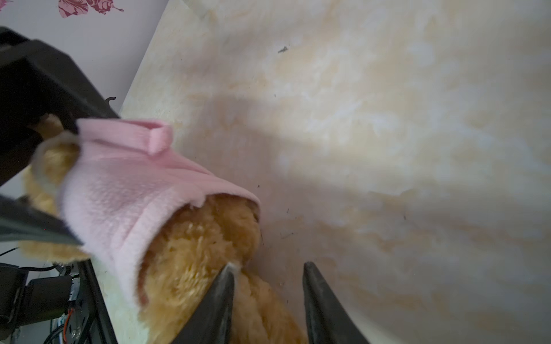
viewer distance to the spot at pixel column 283, row 251:
0.17 metres
distance from camera to the small pink tube at pixel column 159, row 138:
0.13 metres
nearest to cam (the hem at pixel column 134, row 253|the spot at pixel column 445, row 234):
the hem at pixel column 134, row 253
